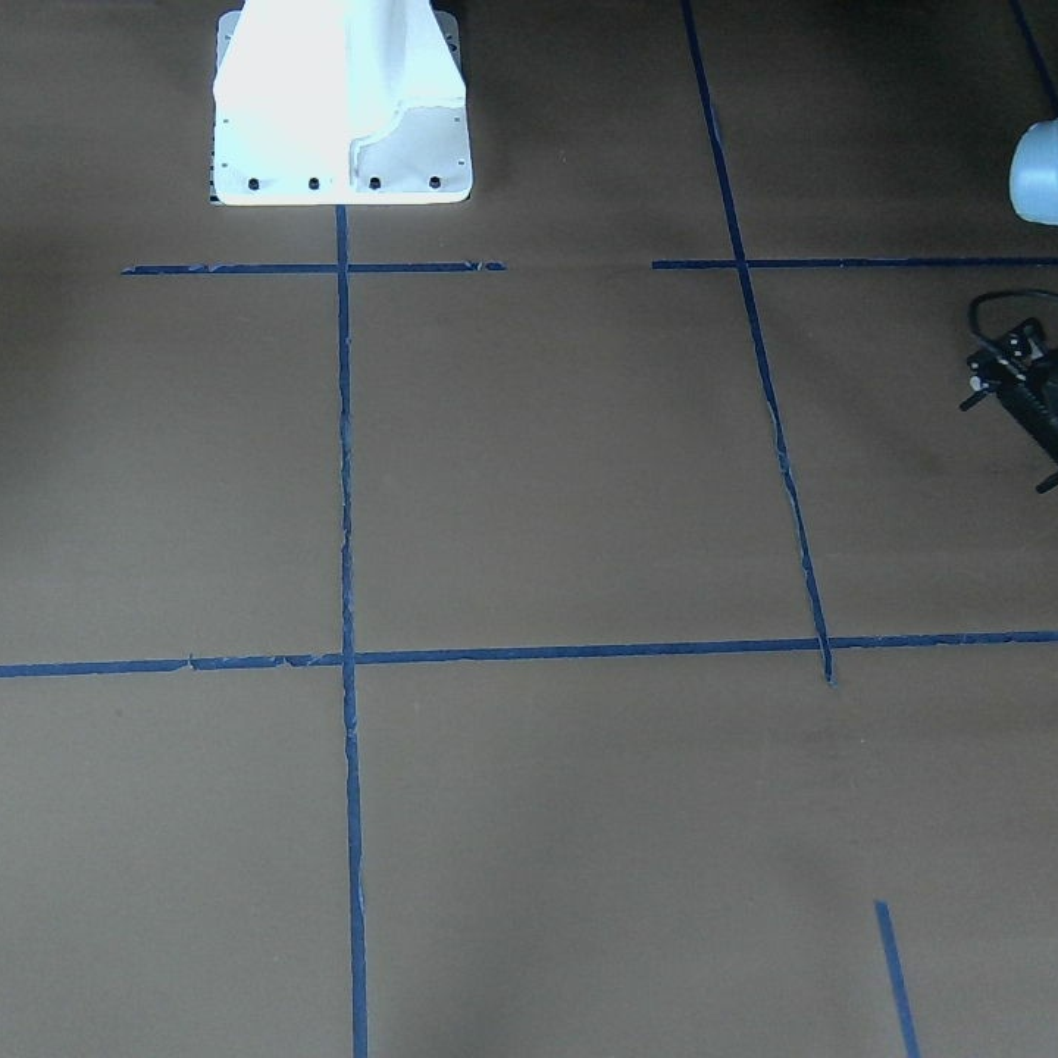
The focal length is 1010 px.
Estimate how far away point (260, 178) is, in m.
1.014
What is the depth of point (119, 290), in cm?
97.3
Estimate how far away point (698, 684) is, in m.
0.840
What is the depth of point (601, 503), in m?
0.903
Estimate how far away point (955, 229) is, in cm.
105.7
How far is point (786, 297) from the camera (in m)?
1.008
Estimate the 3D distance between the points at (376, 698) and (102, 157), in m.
0.633
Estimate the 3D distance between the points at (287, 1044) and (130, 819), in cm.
20.1
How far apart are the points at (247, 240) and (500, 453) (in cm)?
33.7
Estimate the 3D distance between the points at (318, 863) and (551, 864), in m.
0.178
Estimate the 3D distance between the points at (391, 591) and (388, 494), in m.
0.091
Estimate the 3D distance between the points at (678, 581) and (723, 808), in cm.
19.3
